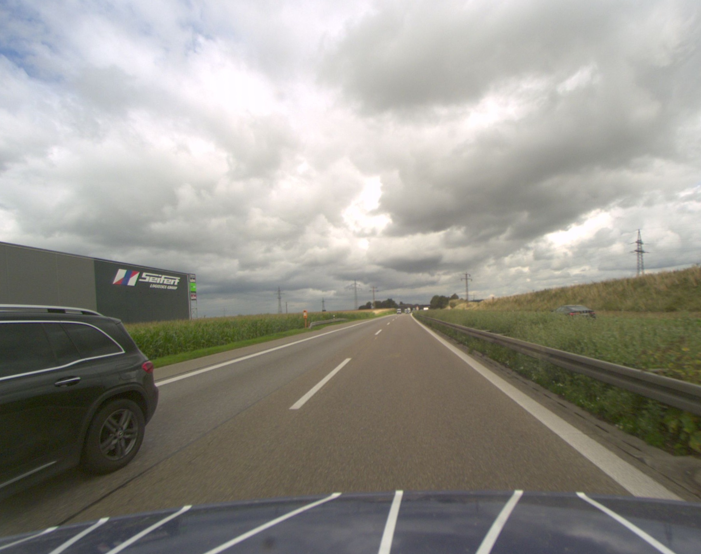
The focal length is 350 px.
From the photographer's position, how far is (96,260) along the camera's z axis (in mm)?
75036

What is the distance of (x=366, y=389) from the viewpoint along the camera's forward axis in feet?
24.3

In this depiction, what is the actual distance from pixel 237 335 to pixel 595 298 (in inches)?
1653

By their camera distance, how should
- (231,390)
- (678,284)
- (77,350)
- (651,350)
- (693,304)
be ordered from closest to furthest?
(77,350) < (651,350) < (231,390) < (693,304) < (678,284)

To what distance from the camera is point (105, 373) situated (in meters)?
3.94

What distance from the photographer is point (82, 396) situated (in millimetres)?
3620

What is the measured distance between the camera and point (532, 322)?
9502 mm

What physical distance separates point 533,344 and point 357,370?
467 centimetres

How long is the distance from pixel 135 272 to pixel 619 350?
9383cm

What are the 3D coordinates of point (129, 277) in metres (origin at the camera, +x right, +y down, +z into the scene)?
(-45.30, 0.81, 82.48)

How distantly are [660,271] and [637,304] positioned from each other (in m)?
7.82

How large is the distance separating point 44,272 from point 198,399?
73223 millimetres

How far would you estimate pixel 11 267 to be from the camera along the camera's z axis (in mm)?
60347

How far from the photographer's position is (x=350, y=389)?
7.47m

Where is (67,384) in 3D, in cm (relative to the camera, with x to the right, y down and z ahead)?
(-257, 102, 362)

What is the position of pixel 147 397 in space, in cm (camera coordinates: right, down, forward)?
(-221, 136, 419)

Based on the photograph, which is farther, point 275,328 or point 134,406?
point 275,328

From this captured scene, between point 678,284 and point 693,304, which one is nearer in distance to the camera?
point 693,304

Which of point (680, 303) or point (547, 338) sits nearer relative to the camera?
point (547, 338)

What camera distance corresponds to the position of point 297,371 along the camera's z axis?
401 inches

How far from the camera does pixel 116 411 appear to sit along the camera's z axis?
3.84 m

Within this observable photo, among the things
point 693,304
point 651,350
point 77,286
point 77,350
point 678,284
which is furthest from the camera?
point 77,286

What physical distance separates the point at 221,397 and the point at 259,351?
909cm
